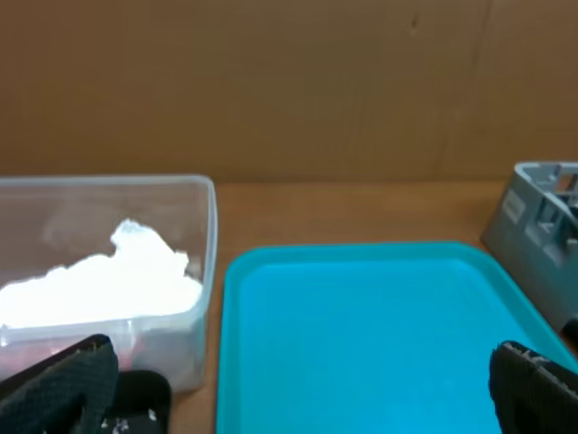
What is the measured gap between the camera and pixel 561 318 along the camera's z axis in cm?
37.1

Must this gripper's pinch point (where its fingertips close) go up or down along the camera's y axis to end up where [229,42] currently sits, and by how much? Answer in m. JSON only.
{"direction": "up", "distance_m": 0.247}

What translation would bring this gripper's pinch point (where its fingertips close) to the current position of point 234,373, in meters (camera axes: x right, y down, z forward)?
(-0.047, 0.092, 0.223)

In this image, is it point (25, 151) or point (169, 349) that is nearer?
point (169, 349)

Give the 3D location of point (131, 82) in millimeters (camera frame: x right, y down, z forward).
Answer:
(-198, -170, 502)

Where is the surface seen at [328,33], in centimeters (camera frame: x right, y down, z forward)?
(4.9, -22.8, 48.3)

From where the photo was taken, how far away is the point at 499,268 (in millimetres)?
423

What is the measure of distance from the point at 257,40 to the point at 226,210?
8.51 inches

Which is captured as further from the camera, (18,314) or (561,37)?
(561,37)

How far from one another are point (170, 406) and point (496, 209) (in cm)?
41.7

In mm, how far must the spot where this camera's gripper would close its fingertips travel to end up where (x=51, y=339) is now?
209

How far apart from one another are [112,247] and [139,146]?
0.19 metres

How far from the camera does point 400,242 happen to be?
0.45 meters

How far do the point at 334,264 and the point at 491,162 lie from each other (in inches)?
14.17

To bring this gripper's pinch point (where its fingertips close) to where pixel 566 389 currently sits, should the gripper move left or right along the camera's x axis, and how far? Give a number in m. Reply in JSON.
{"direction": "right", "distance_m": 0.047}

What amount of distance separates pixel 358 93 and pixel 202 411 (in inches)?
16.73

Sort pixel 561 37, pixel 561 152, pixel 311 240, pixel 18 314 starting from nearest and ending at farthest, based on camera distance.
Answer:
1. pixel 18 314
2. pixel 311 240
3. pixel 561 37
4. pixel 561 152

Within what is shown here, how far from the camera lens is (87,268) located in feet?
1.26

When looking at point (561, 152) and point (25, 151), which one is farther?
point (561, 152)

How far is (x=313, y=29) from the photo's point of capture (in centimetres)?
48.0

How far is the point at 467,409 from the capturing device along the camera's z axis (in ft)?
0.98

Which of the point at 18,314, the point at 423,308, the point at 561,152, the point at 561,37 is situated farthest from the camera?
the point at 561,152

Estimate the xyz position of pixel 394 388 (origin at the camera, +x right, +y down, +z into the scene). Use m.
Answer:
(0.086, 0.140, 0.314)

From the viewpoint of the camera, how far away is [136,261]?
1.236 ft

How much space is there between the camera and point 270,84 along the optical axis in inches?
20.31

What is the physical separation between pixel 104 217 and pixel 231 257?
0.447 ft

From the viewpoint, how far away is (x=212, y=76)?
0.50 m
